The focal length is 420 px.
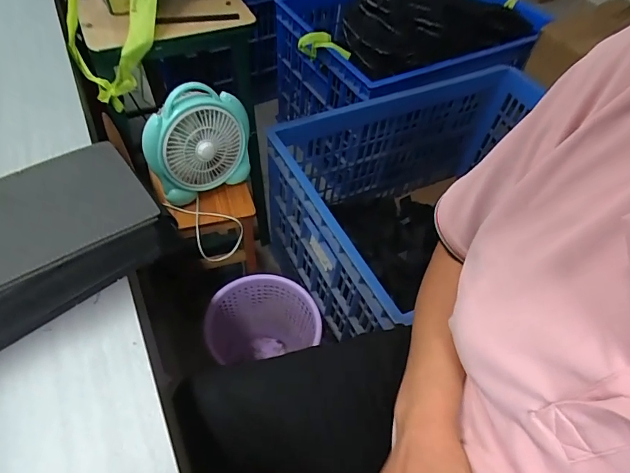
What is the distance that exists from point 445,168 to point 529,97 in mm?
336

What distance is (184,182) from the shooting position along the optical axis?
927 mm

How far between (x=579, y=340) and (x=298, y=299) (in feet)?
2.773

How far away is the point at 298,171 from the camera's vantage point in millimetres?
984

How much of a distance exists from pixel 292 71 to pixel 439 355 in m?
1.455

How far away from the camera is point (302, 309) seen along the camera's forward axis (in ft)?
3.446

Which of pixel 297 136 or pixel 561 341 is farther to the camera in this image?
pixel 297 136

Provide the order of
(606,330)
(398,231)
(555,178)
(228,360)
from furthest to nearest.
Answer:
(398,231), (228,360), (555,178), (606,330)

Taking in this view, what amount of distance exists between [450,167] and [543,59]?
1.366ft

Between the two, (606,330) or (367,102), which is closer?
(606,330)

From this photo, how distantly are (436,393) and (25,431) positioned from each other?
379mm

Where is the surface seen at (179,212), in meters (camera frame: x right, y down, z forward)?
(-0.313, -0.054, 0.940)

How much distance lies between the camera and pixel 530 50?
1.394 metres

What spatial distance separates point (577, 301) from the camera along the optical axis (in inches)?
8.77

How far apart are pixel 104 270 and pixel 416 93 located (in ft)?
3.361

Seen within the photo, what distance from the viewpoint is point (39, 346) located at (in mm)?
416

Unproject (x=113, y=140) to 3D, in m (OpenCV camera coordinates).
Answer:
(-0.361, -0.171, 0.728)

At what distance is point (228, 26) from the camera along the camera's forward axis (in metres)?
0.831

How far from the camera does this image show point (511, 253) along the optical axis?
274 millimetres

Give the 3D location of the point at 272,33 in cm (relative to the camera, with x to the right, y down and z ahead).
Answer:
(-17.2, -78.1, 166.2)

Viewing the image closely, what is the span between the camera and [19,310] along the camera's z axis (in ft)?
1.316

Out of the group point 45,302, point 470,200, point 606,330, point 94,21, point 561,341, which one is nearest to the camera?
point 606,330

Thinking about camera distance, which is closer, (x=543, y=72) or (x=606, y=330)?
(x=606, y=330)
